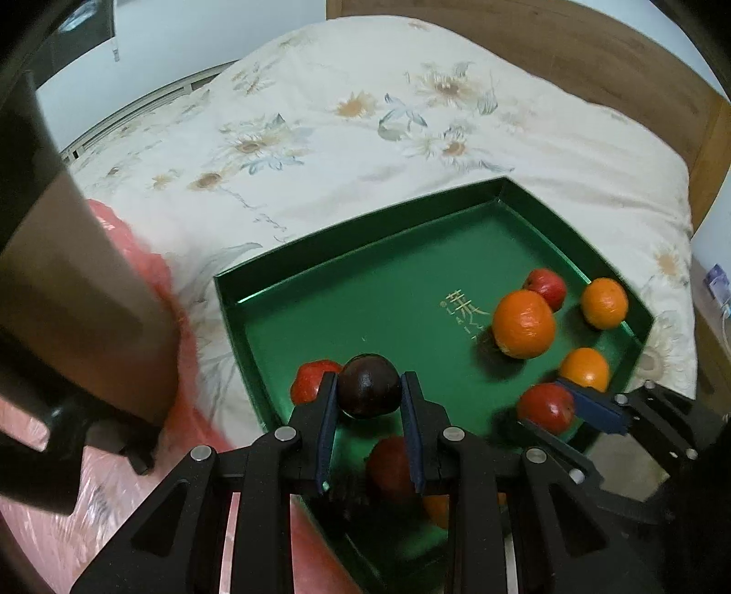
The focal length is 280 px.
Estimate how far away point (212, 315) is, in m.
0.187
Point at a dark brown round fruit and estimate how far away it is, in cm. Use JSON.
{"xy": [369, 388], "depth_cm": 10.6}
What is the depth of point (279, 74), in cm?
47.1
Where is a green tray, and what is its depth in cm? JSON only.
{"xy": [410, 281], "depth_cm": 20.6}
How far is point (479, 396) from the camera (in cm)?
15.6
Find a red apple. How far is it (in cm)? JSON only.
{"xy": [544, 281], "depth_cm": 17.1}
